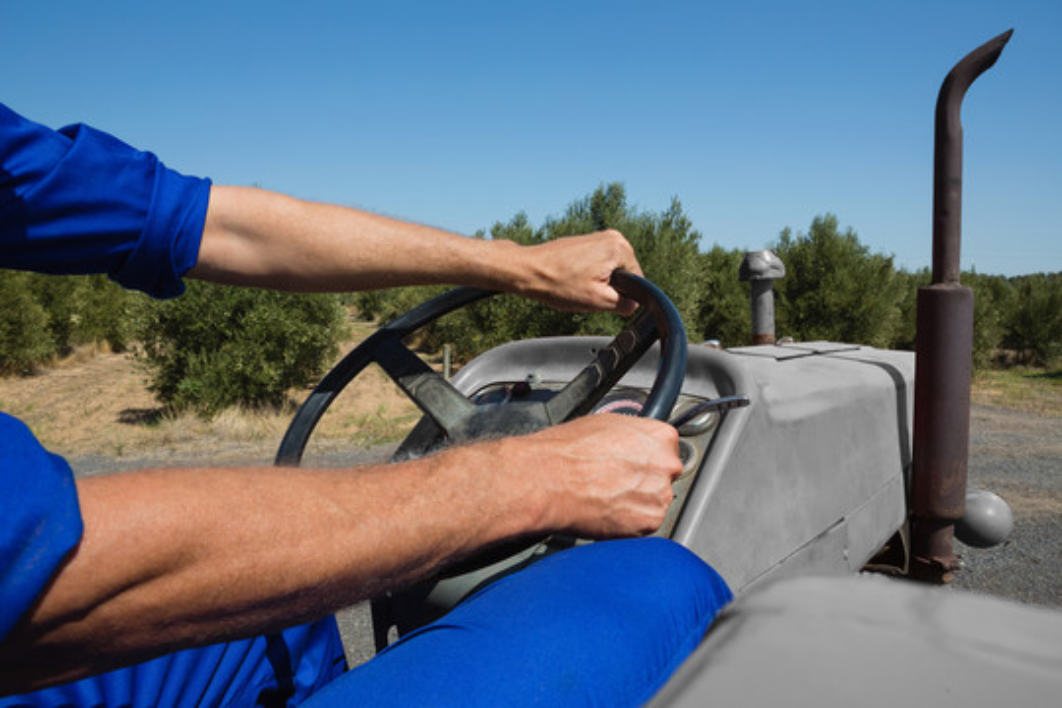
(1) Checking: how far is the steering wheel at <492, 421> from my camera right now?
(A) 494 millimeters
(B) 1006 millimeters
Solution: (B) 1006 millimeters
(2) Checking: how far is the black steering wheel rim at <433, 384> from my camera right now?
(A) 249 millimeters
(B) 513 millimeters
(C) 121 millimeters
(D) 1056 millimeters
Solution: (D) 1056 millimeters
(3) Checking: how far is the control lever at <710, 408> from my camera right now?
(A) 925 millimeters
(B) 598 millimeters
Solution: (A) 925 millimeters
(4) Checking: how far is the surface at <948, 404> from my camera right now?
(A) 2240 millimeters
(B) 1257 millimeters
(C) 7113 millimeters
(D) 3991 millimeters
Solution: (B) 1257 millimeters
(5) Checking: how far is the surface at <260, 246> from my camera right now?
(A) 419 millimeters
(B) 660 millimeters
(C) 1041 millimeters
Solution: (C) 1041 millimeters
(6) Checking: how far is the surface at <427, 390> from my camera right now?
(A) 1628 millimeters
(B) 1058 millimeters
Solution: (B) 1058 millimeters
